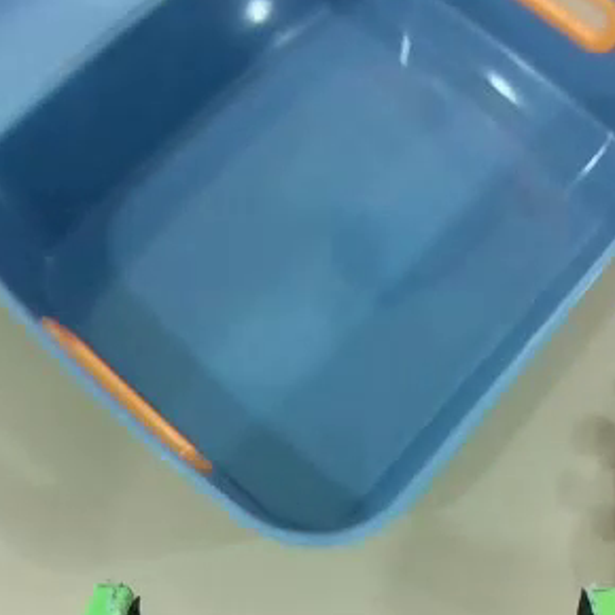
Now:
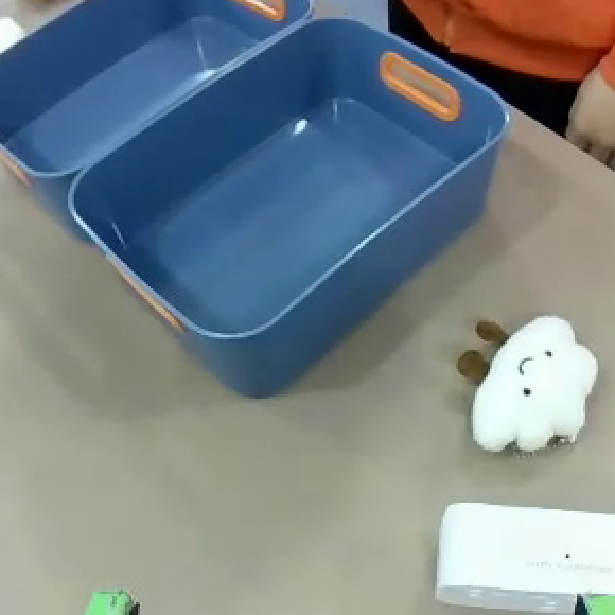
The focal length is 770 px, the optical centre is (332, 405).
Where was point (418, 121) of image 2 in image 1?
[537, 42]
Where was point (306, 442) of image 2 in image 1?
[396, 601]
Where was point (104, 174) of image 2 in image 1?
[17, 154]
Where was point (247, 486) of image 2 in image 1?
out of view
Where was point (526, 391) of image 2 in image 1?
out of view
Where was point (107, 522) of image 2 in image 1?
out of view
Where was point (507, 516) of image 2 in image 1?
out of view
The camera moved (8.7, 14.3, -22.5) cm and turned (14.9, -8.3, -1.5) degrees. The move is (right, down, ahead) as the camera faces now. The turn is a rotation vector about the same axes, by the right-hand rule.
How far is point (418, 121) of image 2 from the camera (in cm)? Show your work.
Same point in image 1: (537, 42)
Lens distortion: too large to triangulate
Estimated depth ≈ 59.6 cm
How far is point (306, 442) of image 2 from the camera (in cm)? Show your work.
Same point in image 1: (396, 601)
Lens distortion: small
Corrected for the turn = (396, 601) rotated by (-14.9, 8.3, 1.5) degrees = (516, 847)
Disparity in y = 847 − 442 = 405 px
Pixels from centre = 847 − 405 = 442 px
Depth = (focal length × move down − pixels from centre × move ahead) ÷ disparity = (770 × 14.3 − 442 × (-22.5)) ÷ 405 = (11011 − (-9945)) ÷ 405 = 20956 ÷ 405 = 51.7 cm
